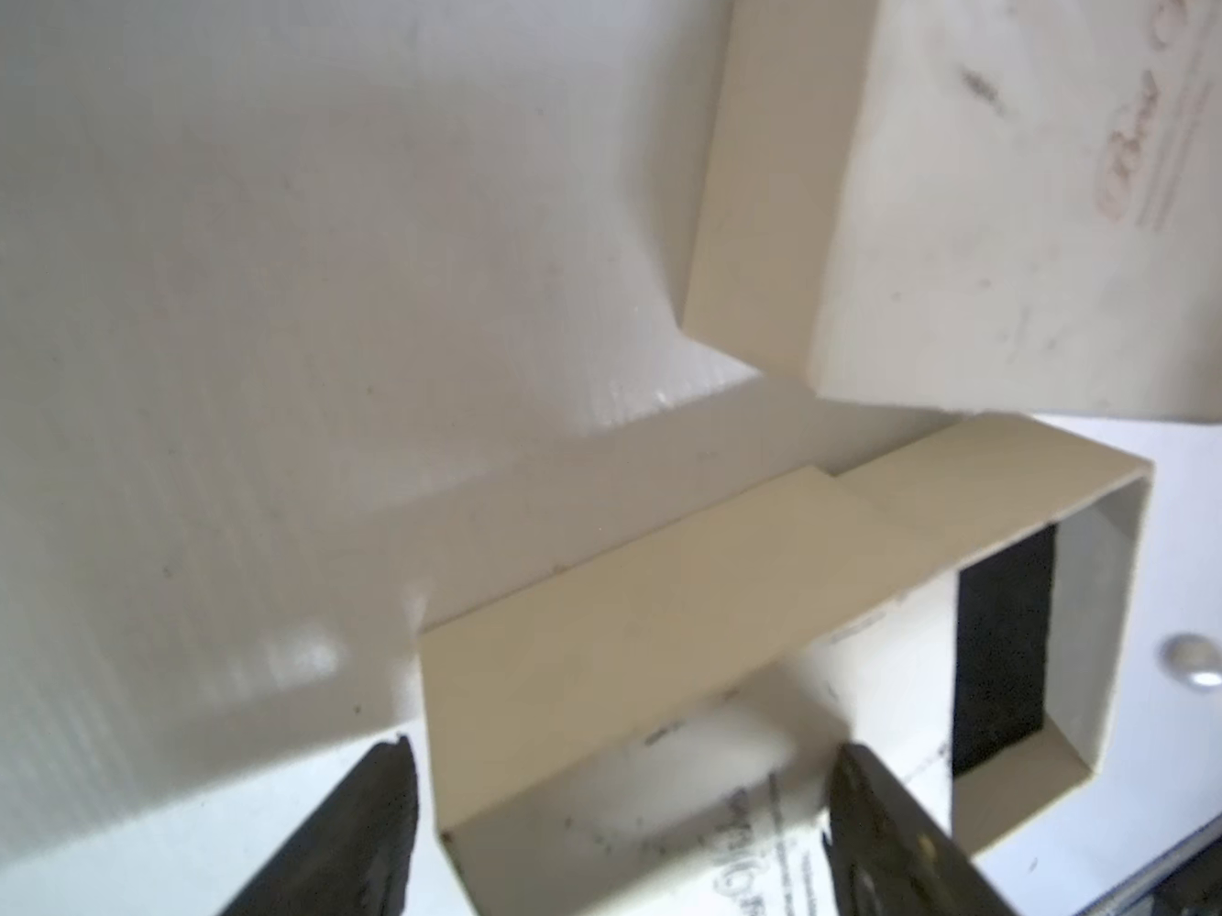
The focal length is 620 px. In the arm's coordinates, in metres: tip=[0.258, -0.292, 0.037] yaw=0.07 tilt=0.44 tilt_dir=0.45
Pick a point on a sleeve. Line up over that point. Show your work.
Sleeve: pixel (647, 606)
Spot straight below the gripper: (619, 773)
Offset right in the picture ≈ 0.007 m
Offset up in the picture ≈ 0.024 m
Picture right, in the arm's axes = (cos(yaw), sin(yaw)) = (cos(0.07), sin(0.07)) = (0.998, 0.070)
Picture up, in the arm's axes = (-sin(yaw), cos(yaw)) = (-0.070, 0.998)
Move = offset right × picture right + offset up × picture up = 0.007 × (0.998, 0.070) + 0.024 × (-0.070, 0.998) = (0.005, 0.024) m
Target = tip + move = (0.258, -0.292) + (0.005, 0.024) = (0.263, -0.268) m
Length of the move = √(0.005² + 0.024²) = 0.025 m
Lined up to begin with (within 0.02 m)? 0.025 ≥ 0.02, so no
